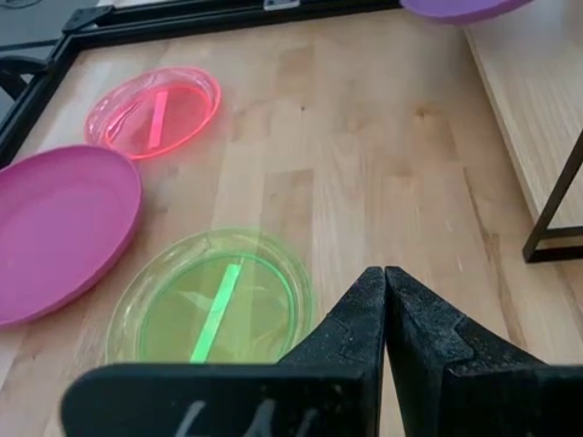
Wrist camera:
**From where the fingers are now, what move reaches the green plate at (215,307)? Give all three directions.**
Left by 4.6 in, down by 4.5 in, forward by 6.7 in.

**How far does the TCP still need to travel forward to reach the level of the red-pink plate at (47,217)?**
10.2 in.

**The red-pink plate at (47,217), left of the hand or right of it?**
Left.

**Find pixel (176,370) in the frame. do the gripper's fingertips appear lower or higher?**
Higher.

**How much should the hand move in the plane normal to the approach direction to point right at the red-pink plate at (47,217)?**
Left by 12.0 in, down by 2.7 in.

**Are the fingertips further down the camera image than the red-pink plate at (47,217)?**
Yes.

